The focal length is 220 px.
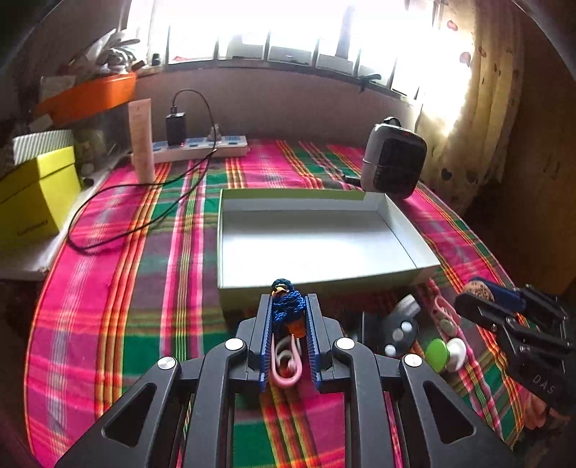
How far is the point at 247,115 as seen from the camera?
1.745ft

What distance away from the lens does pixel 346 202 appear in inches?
12.26

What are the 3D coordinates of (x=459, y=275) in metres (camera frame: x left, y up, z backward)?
(-0.256, -0.046, -0.257)

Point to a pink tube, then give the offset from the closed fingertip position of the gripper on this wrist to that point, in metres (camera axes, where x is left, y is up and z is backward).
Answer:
[141,140], offset (0.229, 0.197, -0.133)

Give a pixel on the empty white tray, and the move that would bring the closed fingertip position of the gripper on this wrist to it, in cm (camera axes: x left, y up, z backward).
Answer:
(324,241), offset (-4.4, 3.8, -13.4)

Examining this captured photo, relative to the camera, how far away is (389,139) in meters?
0.303

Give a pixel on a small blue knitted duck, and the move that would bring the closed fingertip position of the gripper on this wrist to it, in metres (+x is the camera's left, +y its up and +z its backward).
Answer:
(287, 306), offset (0.000, 0.003, 0.020)

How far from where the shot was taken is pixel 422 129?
1.985 feet

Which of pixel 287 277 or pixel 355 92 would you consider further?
pixel 355 92

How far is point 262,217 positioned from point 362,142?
56.0 centimetres

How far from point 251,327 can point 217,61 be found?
25.08 inches

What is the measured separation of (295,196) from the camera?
11.29 inches

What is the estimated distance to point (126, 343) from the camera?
0.139 meters

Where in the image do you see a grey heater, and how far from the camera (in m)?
(394, 158), 0.323 m

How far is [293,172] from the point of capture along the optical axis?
400 millimetres

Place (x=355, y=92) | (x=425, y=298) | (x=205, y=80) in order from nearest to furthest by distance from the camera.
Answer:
(x=425, y=298), (x=205, y=80), (x=355, y=92)

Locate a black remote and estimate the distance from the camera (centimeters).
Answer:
(398, 335), 16.2 centimeters

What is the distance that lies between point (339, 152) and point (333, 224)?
0.343 meters

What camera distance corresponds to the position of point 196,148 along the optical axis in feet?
1.266

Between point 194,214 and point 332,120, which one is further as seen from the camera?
point 332,120

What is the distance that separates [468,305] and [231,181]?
34.6 cm

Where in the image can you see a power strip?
[202,146]

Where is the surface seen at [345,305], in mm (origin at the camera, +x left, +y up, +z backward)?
(-55, -58, -203)
